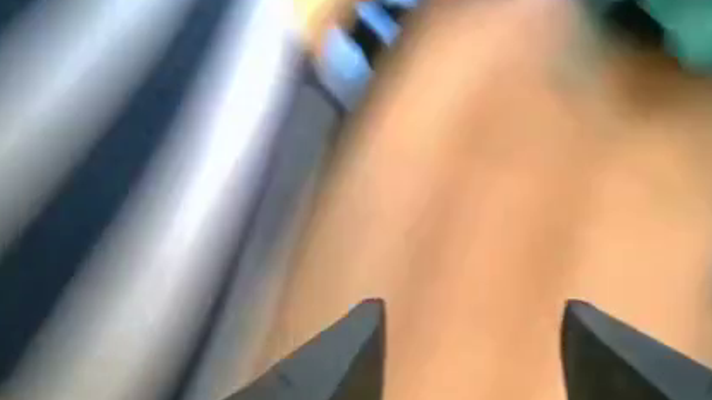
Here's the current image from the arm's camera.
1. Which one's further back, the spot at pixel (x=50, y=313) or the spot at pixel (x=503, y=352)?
The spot at pixel (x=503, y=352)
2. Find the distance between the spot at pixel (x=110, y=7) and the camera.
26.7 cm
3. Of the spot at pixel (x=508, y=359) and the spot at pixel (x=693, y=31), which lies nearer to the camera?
The spot at pixel (x=508, y=359)
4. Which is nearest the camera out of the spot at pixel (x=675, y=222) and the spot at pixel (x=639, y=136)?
The spot at pixel (x=675, y=222)
